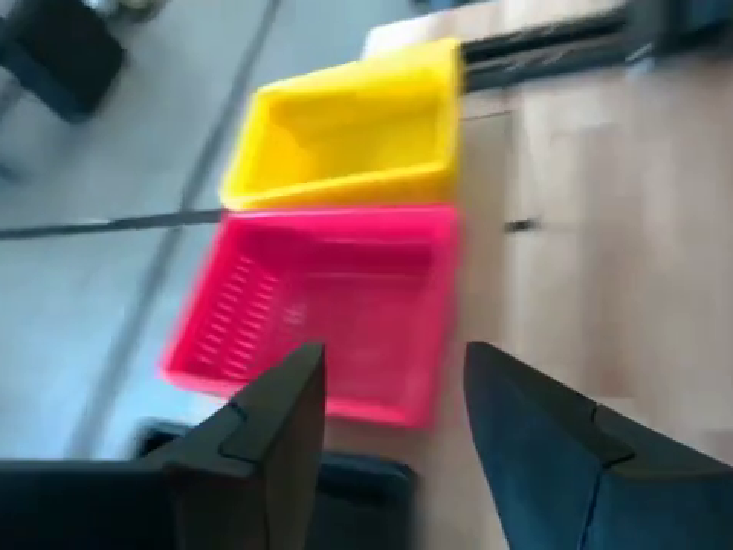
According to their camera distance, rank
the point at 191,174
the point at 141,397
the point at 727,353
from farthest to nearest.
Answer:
the point at 191,174 → the point at 141,397 → the point at 727,353

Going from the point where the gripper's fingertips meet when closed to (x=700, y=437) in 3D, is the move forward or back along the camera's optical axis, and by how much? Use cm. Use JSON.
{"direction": "forward", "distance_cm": 23.7}

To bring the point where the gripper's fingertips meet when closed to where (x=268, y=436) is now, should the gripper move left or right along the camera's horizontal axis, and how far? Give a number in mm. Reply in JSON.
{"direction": "left", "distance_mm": 21}

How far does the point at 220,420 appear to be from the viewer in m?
0.068

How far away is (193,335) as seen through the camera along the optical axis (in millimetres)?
443

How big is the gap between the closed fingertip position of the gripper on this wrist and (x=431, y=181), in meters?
0.342

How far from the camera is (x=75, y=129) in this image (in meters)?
2.901

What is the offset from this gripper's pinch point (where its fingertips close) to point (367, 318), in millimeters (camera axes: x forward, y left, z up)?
(375, 8, -22)

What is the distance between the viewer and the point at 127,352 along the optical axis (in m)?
1.819

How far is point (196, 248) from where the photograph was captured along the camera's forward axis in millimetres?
1968

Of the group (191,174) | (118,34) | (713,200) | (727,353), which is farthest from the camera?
(118,34)

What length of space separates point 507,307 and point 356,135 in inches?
11.47

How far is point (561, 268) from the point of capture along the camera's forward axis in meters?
0.452

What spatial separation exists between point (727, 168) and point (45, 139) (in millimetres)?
3480

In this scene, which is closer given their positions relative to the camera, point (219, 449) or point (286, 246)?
point (219, 449)

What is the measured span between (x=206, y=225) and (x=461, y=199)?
165.7 cm

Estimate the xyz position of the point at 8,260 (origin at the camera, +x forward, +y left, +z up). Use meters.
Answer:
(2.448, 1.809, 0.073)

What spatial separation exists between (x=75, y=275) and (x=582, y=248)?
228.5 centimetres

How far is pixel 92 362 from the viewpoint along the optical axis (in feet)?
6.078

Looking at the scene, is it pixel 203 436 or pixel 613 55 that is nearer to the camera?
pixel 203 436

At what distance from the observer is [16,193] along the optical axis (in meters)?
2.772

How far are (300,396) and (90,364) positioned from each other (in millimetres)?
2087

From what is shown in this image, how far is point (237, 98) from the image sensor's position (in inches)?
94.71

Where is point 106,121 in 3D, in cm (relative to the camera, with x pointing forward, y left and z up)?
(281.2, 149.8, 88.3)

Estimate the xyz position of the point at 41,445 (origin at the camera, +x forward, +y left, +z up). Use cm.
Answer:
(173.6, 116.6, -61.1)

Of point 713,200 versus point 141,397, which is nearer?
point 713,200

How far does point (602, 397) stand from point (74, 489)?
0.412 metres
